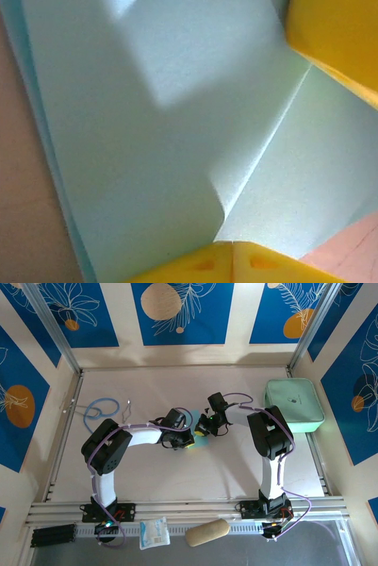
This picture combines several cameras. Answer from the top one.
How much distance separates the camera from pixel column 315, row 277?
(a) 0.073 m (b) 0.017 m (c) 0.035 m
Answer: a
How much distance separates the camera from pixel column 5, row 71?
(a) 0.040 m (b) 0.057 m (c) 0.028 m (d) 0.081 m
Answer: b
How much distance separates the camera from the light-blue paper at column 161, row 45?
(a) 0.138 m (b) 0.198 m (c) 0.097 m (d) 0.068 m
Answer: d
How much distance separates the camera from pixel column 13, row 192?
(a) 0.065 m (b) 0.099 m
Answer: a
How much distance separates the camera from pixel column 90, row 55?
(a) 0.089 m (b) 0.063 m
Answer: b
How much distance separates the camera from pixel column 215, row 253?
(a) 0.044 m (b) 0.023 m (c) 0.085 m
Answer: c
